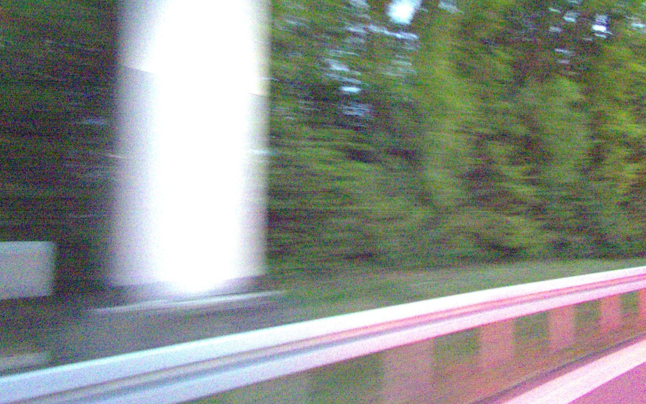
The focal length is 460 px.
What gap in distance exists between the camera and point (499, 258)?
11.9 meters

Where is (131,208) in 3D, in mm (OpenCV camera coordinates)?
(-1794, 64, 4256)

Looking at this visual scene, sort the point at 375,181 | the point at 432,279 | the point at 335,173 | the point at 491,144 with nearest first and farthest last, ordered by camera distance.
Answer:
1. the point at 335,173
2. the point at 432,279
3. the point at 375,181
4. the point at 491,144

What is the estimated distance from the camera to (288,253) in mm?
7868

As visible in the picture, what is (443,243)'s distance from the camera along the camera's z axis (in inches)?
413

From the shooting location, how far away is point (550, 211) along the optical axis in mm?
14373

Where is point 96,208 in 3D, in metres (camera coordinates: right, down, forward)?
(-2.59, 0.08, 5.18)

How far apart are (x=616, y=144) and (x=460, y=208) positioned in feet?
29.8

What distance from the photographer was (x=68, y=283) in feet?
18.2

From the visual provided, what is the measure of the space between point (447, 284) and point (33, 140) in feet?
22.7

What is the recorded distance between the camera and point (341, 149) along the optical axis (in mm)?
10344

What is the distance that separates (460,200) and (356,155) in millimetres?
2978

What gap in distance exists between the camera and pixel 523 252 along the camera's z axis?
39.1 feet

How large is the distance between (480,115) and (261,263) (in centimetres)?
745

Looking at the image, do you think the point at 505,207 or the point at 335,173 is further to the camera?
the point at 505,207

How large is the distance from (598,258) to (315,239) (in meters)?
11.6

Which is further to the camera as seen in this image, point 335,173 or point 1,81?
point 335,173

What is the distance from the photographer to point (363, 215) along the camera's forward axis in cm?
868

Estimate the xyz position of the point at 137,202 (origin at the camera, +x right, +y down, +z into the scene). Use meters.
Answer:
(-1.66, 0.01, 4.08)

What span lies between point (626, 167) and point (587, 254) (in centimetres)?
347

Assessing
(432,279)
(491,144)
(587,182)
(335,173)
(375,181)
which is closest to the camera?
(335,173)

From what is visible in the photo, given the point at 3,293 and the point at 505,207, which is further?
the point at 505,207

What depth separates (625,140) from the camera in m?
18.1
